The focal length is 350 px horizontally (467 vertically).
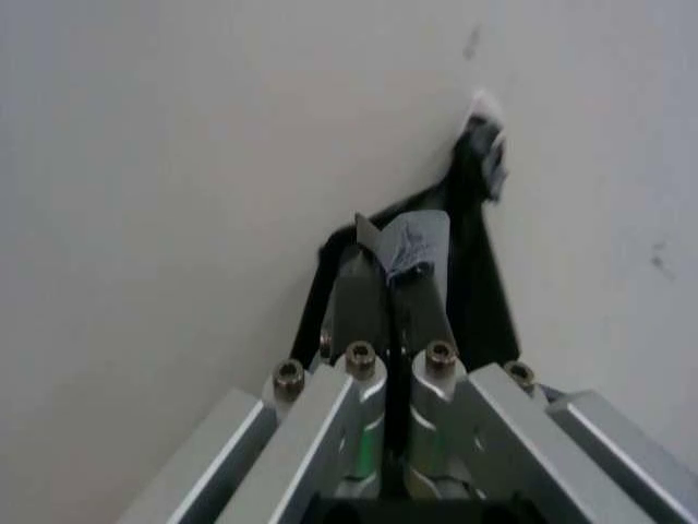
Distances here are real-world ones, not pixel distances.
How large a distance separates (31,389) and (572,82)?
677mm

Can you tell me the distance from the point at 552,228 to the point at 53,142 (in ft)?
2.02

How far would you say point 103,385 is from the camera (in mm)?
337

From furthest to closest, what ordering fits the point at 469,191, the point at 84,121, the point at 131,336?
the point at 469,191, the point at 131,336, the point at 84,121

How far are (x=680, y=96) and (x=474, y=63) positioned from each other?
45.3 centimetres

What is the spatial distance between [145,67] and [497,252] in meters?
0.46

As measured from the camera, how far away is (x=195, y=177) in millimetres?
326

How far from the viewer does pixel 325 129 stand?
0.37m

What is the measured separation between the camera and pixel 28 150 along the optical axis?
27.2cm

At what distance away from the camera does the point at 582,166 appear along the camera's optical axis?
21.40 inches

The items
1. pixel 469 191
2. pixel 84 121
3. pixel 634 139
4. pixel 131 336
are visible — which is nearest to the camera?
pixel 84 121

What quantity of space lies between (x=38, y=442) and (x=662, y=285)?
1.03 metres

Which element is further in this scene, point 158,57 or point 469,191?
point 469,191

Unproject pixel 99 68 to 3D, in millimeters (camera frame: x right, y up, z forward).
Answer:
(-195, 117, 278)

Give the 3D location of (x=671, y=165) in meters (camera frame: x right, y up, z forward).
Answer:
(0.588, 0.136, 0.642)

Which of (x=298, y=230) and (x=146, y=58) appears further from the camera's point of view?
(x=298, y=230)

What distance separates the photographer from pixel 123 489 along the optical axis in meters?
0.37

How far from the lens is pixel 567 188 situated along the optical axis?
21.33 inches

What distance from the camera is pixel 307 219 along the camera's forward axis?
0.38 meters

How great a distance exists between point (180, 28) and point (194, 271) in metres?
0.16

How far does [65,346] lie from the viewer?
316mm

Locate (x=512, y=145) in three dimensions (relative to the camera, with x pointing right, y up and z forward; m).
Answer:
(0.221, 0.120, 0.475)

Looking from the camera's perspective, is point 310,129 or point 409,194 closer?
point 310,129
